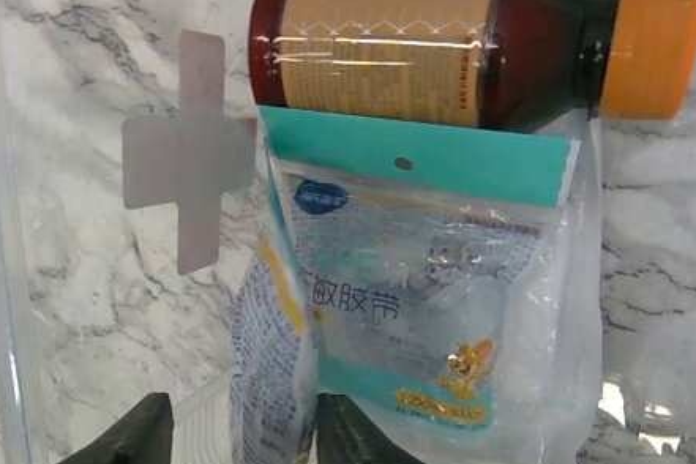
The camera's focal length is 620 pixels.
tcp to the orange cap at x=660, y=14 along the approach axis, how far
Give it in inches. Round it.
2 in

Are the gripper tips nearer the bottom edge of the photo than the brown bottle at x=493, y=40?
yes

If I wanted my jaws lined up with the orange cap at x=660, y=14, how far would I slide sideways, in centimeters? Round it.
9 cm to the right

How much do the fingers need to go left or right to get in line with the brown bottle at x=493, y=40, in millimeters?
55 mm to the right

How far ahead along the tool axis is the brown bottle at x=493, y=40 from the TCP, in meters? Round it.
0.05 m

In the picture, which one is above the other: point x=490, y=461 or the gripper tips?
the gripper tips

